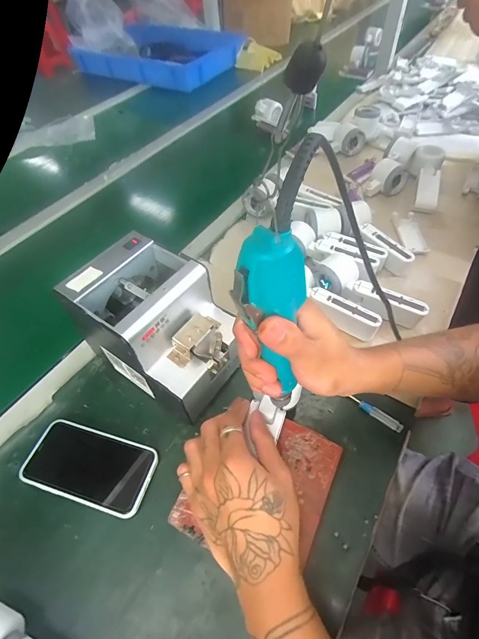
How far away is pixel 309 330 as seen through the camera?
26.7 cm

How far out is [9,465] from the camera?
0.387 m

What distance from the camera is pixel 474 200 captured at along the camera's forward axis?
66.4 centimetres

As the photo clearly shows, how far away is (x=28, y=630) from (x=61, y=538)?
70 millimetres

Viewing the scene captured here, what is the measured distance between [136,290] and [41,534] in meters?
0.275

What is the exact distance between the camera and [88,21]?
49.59 inches

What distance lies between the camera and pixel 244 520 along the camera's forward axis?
0.872 feet

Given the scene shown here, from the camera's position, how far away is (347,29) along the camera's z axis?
5.575ft

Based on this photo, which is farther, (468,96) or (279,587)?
(468,96)

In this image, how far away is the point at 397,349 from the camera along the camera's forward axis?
32.1 cm

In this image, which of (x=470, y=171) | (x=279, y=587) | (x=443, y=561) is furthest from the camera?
(x=470, y=171)

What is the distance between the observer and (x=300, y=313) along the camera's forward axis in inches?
10.57

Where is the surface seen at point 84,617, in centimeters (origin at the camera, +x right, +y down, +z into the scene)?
(-14.5, 27.9, 31.0)

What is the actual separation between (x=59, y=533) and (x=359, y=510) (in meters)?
0.316

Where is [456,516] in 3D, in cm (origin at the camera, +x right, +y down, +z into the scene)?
(30.1, 27.3, 46.0)

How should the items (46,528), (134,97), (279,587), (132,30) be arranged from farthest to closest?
(132,30) > (134,97) > (46,528) > (279,587)

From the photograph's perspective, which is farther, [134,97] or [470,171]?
[134,97]

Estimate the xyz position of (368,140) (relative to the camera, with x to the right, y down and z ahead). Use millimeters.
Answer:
(310, -431, 800)

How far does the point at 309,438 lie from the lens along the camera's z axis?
361 millimetres

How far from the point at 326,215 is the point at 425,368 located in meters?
0.377

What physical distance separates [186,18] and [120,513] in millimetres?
1796

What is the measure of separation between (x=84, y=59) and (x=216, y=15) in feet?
1.875

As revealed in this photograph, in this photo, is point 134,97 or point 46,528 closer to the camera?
point 46,528
